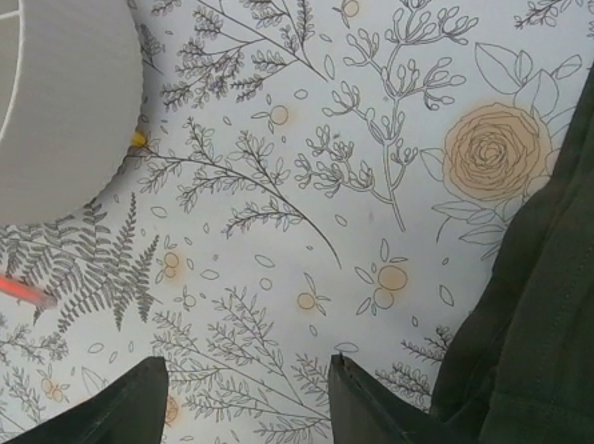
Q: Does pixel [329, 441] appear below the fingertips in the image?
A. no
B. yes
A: B. yes
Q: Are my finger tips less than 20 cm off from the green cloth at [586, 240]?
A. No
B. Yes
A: B. Yes
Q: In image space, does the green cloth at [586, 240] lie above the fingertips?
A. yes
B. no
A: A. yes
